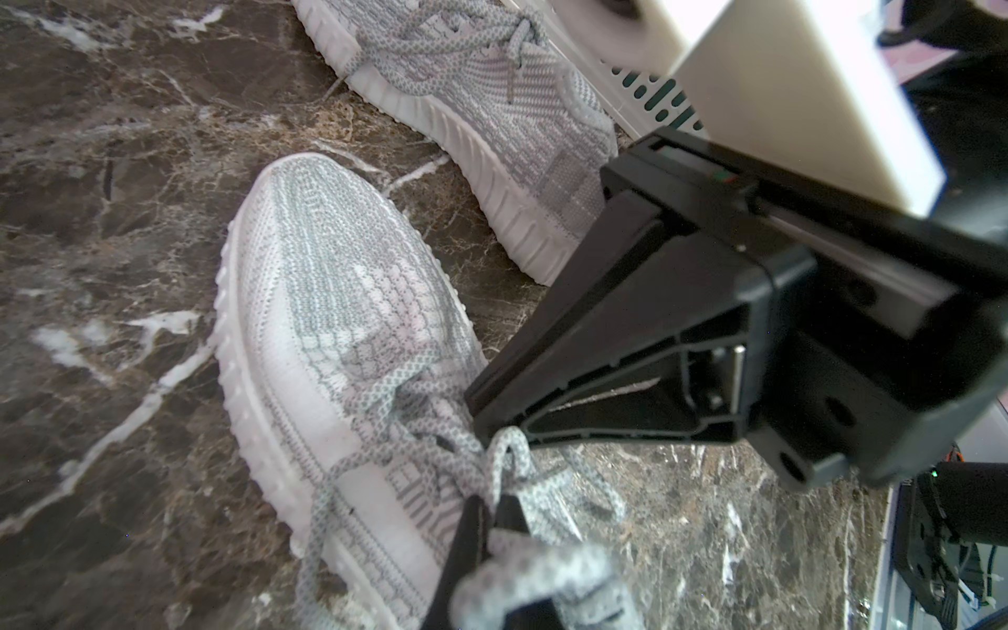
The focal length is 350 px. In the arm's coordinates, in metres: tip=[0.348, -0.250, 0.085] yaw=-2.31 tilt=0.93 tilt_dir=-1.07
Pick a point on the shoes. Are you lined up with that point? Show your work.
Shoes: pixel (491, 98)
Where the gripper would land, going straight down: (428, 495)
Error right in the image ≈ 0.003 m
Error up in the image ≈ 0.158 m
Image right, in the arm's axes = (cos(yaw), sin(yaw)) = (cos(-2.31), sin(-2.31)) = (-0.674, -0.739)
Image up, in the arm's axes = (-sin(yaw), cos(yaw)) = (0.739, -0.674)
Move = error right × image right + error up × image up = 0.003 × (-0.674, -0.739) + 0.158 × (0.739, -0.674) = (0.115, -0.109) m
Goal = tip + move = (0.348, -0.250) + (0.115, -0.109) = (0.463, -0.359) m
Distance to move = √(0.115² + (-0.109)²) = 0.158 m
Lined up (within 0.02 m)? 0.158 ≥ 0.02, so no
